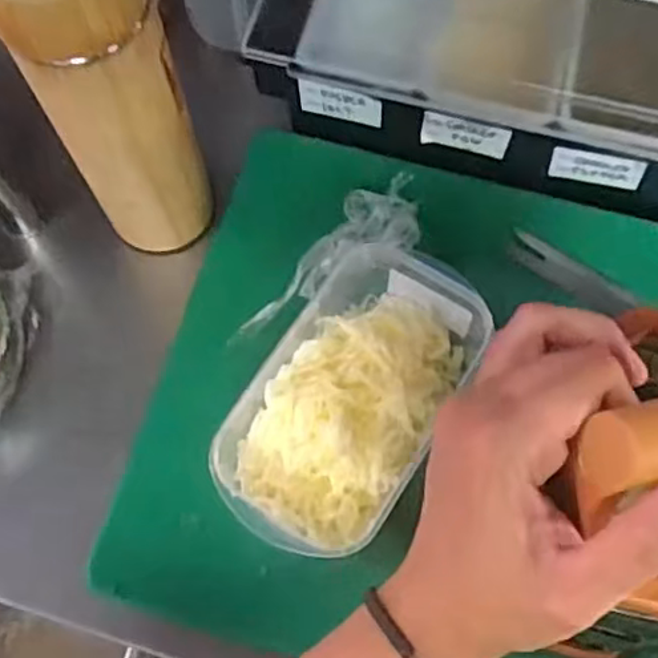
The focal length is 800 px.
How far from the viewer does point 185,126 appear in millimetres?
429

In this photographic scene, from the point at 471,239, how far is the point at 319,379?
0.463 ft

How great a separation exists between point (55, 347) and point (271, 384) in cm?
18.3

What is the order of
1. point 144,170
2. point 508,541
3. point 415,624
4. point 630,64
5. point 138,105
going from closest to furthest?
1. point 508,541
2. point 415,624
3. point 138,105
4. point 144,170
5. point 630,64

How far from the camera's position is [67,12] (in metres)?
0.318

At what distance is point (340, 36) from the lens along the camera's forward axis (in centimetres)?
46.1

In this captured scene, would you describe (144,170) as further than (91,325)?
No

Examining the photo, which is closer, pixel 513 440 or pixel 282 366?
pixel 513 440

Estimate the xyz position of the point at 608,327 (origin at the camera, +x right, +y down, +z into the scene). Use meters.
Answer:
(0.095, 0.000, 0.275)

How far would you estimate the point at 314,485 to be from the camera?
16.12 inches

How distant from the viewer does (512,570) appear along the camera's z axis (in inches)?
9.57

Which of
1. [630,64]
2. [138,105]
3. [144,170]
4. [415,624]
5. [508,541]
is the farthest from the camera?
[630,64]

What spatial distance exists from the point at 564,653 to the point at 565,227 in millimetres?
240

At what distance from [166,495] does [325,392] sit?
4.52 inches

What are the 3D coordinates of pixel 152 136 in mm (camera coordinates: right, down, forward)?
(-91, -99, 409)

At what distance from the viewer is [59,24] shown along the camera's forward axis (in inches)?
12.70

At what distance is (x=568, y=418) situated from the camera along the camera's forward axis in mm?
243

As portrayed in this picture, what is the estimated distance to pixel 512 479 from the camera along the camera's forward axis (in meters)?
0.246

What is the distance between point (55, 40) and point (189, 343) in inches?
7.71

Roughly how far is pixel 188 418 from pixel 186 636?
0.403 feet

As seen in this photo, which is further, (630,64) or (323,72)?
(630,64)

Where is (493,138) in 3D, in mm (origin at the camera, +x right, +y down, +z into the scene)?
(96, -111, 472)

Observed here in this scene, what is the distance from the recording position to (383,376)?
401mm
